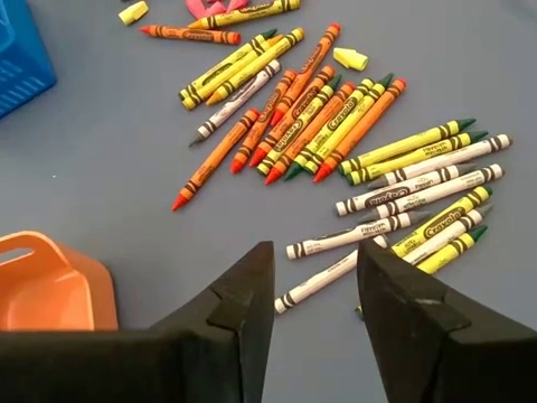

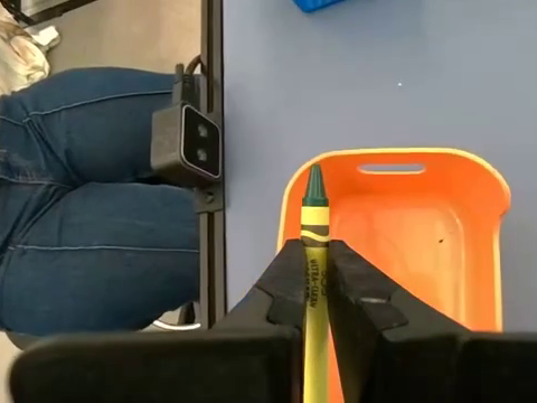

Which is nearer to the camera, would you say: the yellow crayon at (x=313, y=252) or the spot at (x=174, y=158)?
The yellow crayon at (x=313, y=252)
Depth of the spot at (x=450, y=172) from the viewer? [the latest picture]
About 17.7 centimeters
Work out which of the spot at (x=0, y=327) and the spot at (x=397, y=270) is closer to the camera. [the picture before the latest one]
The spot at (x=397, y=270)
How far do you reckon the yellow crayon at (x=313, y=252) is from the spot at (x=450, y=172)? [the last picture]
About 11.4 centimeters
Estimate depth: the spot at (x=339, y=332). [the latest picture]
About 8.9 centimeters
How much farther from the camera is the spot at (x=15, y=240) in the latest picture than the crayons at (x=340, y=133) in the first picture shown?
23.3 centimeters
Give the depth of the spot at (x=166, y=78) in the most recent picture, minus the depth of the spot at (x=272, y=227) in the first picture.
33.3 centimeters
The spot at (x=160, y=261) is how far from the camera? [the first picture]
About 25.3 centimeters
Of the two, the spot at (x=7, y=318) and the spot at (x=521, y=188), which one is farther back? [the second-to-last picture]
The spot at (x=7, y=318)
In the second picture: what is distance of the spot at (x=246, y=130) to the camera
About 28.1 centimeters
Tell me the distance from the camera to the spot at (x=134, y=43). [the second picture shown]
About 151.3 centimeters
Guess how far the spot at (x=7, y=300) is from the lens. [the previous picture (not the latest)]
About 25.9 centimeters
